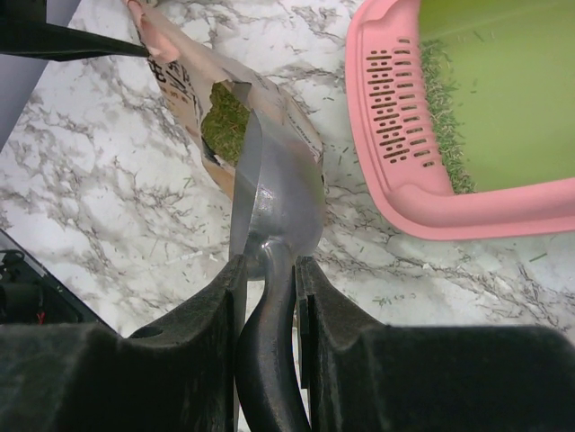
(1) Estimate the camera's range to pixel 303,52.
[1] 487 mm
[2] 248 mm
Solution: 1
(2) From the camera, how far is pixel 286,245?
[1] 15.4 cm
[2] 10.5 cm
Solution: 1
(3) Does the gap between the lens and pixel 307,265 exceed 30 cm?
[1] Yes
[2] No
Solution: 2
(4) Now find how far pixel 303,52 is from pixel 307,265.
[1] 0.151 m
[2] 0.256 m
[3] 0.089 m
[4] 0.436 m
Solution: 4
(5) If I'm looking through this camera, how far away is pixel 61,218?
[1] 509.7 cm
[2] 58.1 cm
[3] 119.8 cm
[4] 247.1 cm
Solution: 2
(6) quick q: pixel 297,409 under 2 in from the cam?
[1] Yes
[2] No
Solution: 2
